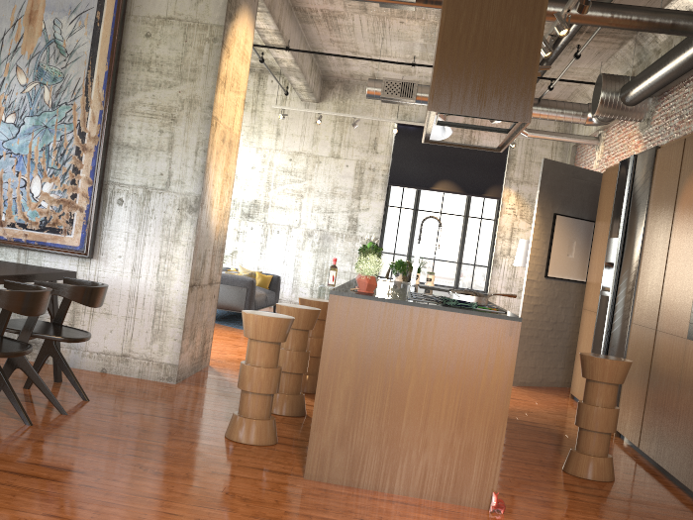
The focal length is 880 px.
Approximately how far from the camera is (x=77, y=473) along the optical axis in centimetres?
512

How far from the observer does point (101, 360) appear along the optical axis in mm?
8531

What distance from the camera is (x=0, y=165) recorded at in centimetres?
852

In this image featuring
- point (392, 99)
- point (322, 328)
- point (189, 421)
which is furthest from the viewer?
point (392, 99)

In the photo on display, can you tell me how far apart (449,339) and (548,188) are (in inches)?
273

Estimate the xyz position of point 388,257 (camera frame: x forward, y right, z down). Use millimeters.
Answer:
(19619, 929, -65)

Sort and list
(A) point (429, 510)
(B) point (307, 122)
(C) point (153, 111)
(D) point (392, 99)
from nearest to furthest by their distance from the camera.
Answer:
(A) point (429, 510) < (C) point (153, 111) < (D) point (392, 99) < (B) point (307, 122)

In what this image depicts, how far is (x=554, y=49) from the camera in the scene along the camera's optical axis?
13.4 meters

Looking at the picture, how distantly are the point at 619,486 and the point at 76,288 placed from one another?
4.46 m

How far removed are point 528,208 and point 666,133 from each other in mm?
7062

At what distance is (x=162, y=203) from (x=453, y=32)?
3808 millimetres

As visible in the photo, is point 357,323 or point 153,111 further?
point 153,111

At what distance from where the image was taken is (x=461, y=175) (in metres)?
19.4

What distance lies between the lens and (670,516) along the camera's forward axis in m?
6.26

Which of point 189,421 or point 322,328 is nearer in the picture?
point 189,421

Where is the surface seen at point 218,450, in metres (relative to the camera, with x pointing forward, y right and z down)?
(6.18, -0.91, 1.35)

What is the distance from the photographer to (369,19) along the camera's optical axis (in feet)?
46.8

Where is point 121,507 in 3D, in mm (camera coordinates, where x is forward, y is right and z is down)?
(4644, -1210, 1330)

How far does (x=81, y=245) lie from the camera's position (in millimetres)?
8477

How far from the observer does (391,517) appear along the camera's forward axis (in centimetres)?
522

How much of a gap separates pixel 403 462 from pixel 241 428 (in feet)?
4.59

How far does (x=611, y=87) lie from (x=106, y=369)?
28.2 feet

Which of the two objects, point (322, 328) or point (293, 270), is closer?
point (322, 328)
